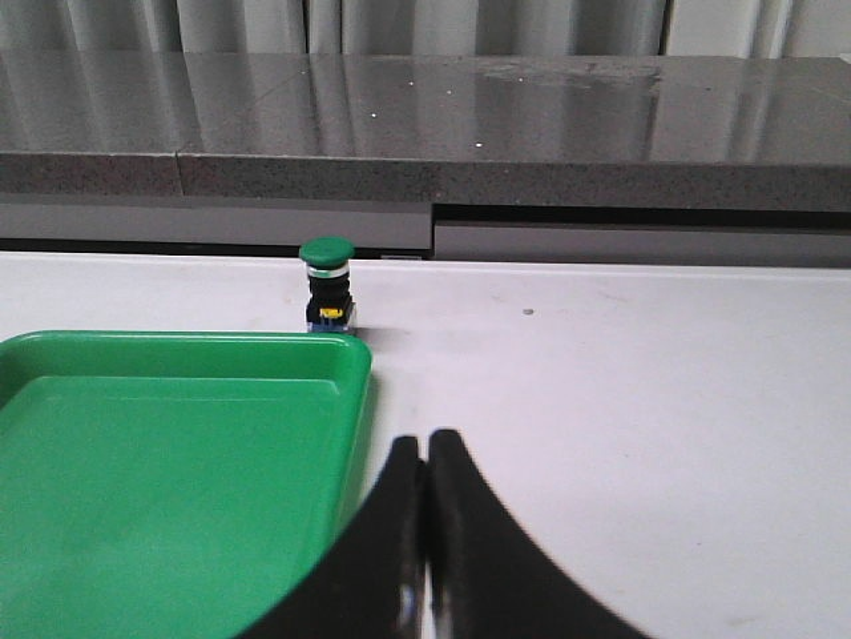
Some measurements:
Compute the lateral displacement of the green tray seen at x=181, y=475 from the center of the fingertips. Use a full sentence. Answer: The TCP must translate sideways to align with the green tray, by 13.6 centimeters to the left.
From the fingertips, how far forward (along the gripper axis) is the green tray? Use a full sentence. Answer: The along-axis distance from the fingertips to the green tray works out to 21.1 centimeters.
